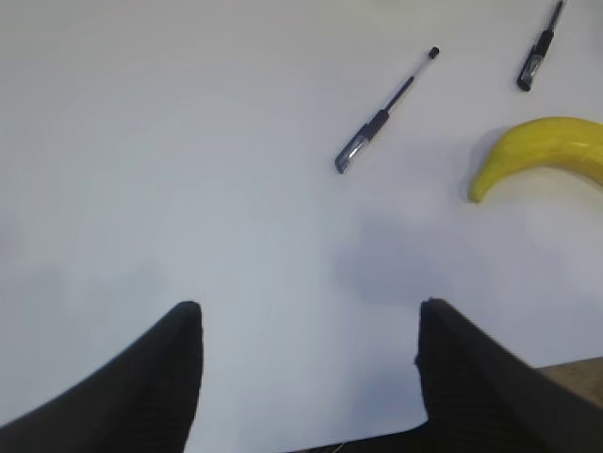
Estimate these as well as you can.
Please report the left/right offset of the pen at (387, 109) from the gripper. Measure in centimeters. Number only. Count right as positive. 6.9
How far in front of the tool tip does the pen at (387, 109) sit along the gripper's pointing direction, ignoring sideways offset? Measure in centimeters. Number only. 30.3
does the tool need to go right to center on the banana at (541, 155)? yes
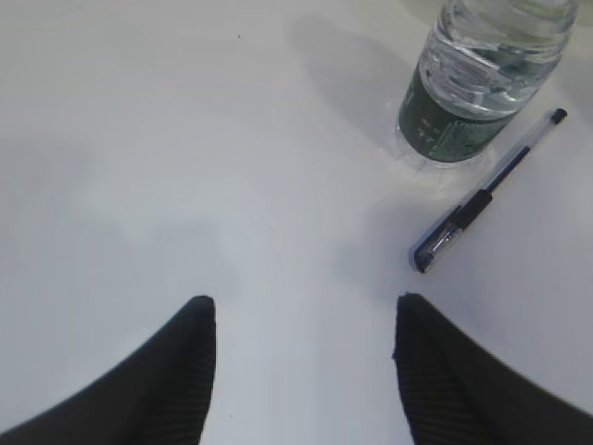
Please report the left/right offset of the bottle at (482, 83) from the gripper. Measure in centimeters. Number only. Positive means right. 8.0
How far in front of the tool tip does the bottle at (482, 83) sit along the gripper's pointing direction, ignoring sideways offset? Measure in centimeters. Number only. 11.2
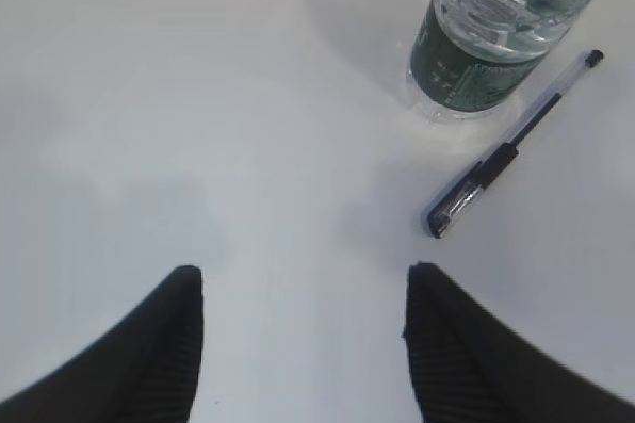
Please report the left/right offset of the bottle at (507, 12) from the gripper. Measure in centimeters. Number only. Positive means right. 7.9
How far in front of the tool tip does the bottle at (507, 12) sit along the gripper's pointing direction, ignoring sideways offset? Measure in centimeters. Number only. 10.9
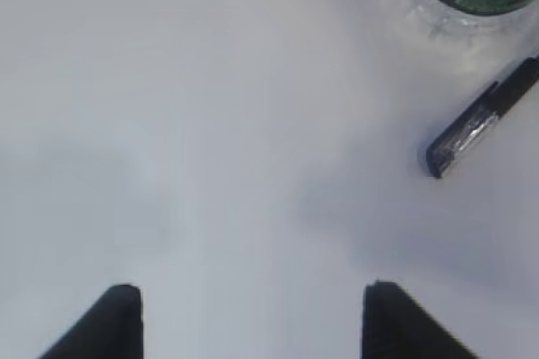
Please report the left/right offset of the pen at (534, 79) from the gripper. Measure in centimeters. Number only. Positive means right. 12.6
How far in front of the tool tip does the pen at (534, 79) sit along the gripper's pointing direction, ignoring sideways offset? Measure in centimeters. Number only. 17.7
